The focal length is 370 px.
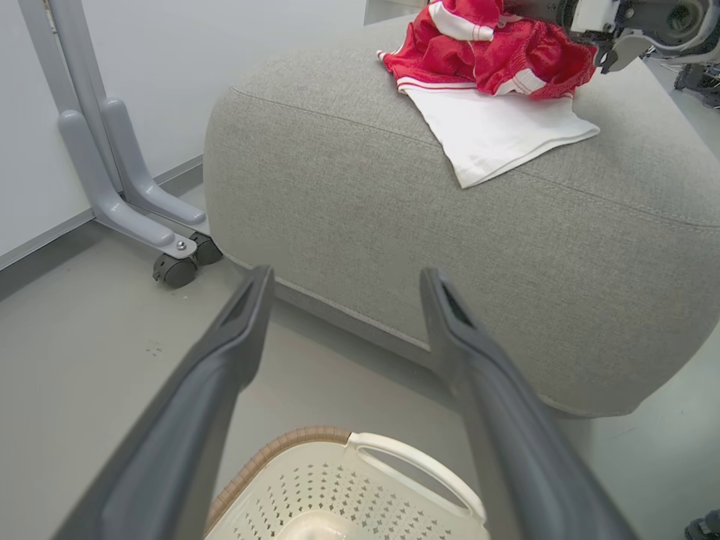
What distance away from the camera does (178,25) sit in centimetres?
58.6

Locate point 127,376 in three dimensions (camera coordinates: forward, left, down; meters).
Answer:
(0.459, 0.304, 0.140)

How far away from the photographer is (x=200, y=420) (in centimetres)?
6.5

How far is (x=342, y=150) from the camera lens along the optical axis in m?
0.34

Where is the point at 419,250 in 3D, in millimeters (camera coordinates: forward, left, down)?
(348, -56, -19)

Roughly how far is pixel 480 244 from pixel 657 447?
435 millimetres

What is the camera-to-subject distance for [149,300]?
548 mm

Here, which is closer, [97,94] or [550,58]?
[550,58]

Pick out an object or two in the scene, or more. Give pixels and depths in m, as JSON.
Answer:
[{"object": "rounded grey woven seat", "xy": [381, 194], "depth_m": 0.337}, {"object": "crumpled red clothing", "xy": [494, 57], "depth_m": 0.324}]

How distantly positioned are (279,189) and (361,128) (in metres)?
0.11

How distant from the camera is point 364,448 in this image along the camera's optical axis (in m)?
0.31

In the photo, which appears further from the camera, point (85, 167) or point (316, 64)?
point (85, 167)

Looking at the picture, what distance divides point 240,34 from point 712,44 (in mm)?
768

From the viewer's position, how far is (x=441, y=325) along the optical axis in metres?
0.09

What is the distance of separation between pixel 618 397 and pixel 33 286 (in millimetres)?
794

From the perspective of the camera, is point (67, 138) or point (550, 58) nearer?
point (550, 58)

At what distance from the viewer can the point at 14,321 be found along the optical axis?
48.4cm

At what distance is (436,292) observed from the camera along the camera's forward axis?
0.10 meters
